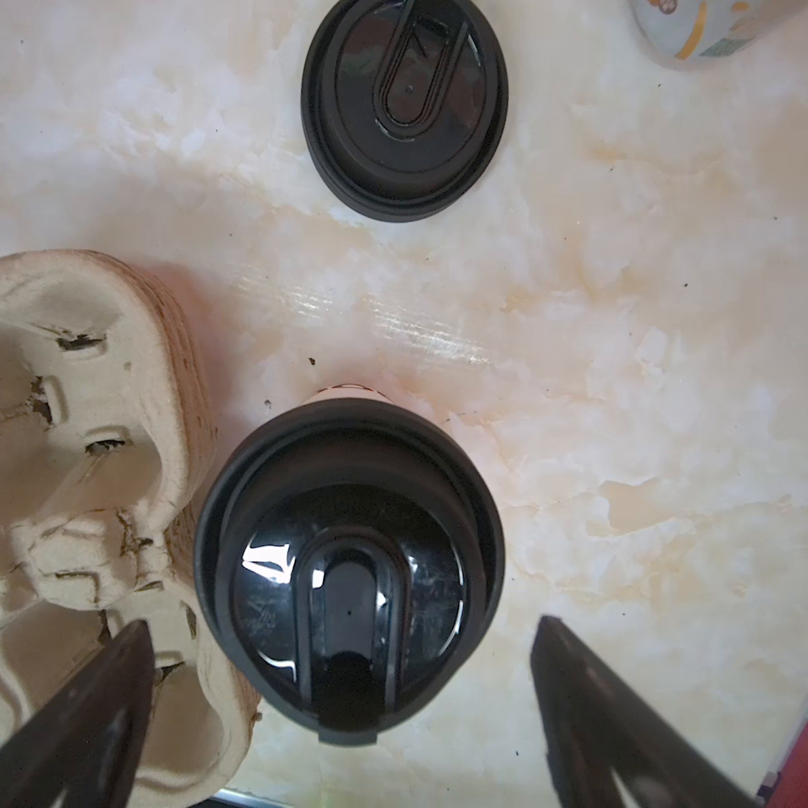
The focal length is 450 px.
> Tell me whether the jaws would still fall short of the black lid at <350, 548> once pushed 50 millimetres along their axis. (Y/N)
N
